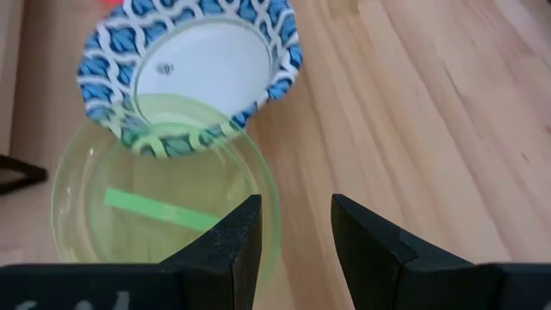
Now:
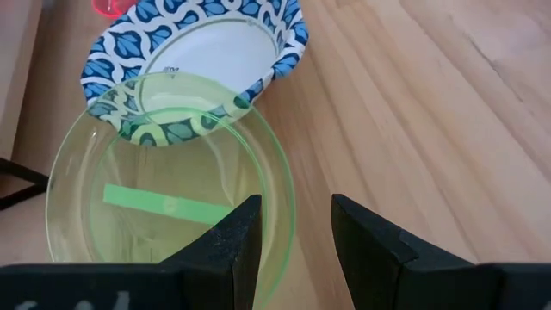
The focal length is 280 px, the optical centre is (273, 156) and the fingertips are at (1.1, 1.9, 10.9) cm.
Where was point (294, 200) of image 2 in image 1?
[278, 209]
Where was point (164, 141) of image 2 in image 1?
[163, 154]
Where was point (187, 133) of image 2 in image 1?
[185, 147]
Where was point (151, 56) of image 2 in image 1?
[147, 53]
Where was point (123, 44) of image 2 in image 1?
[119, 40]
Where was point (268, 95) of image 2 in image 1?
[261, 117]
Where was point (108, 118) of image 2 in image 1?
[109, 125]
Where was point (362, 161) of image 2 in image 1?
[339, 176]
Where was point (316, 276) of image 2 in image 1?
[294, 280]
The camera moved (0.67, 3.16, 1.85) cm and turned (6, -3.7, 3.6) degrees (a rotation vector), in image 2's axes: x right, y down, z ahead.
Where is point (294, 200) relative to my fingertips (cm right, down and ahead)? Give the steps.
Match in image 1: (278, 209)
Lens distortion: small
With the camera's turn undone = (278, 209) rotated by (-6, 3.7, -3.6) degrees = (301, 239)
Parallax in y = 239 − 200 = 39 px
Pixels from centre = 239 − 156 = 83 px
Depth = (focal length × move down − pixels from centre × move ahead) ÷ parallax = (280 × 3.16 − 83 × 1.85) ÷ 39 = (884.8 − 153.55) ÷ 39 = 731.25 ÷ 39 = 18.8 cm
Right of the camera = (x − centre x) × depth ÷ focal length = (294 − 273) × 18.8 ÷ 280 = 1.4 cm
Down from the camera = (y − centre y) × depth ÷ focal length = (200 − 156) × 18.8 ÷ 280 = 3.0 cm
From the fingertips = (right, down, depth) − fingertips = (1.4, 3.0, 18.8) − (1.1, 1.9, 10.9) = (0.3, 1.1, 7.9) cm
Is that point where the fingertips would close? no
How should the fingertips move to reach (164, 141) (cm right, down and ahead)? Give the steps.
Match in image 1: (163, 154)
Lens distortion: small
With the camera's turn undone = (163, 154) rotated by (-6, 3.7, -3.6) degrees = (184, 189)
Parallax in y = 189 − 141 = 48 px
Pixels from centre = 189 − 156 = 33 px
Depth = (focal length × move down − pixels from centre × move ahead) ÷ parallax = (280 × 3.16 − 33 × 1.85) ÷ 48 = (884.8 − 61.05) ÷ 48 = 823.75 ÷ 48 = 17.2 cm
Right of the camera = (x − centre x) × depth ÷ focal length = (164 − 273) × 17.2 ÷ 280 = -6.7 cm
Down from the camera = (y − centre y) × depth ÷ focal length = (141 − 156) × 17.2 ÷ 280 = -0.9 cm
From the fingertips = (right, down, depth) − fingertips = (-6.7, -0.9, 17.2) − (1.1, 1.9, 10.9) = (-7.8, -2.8, 6.3) cm
Is that point where the fingertips would close? no
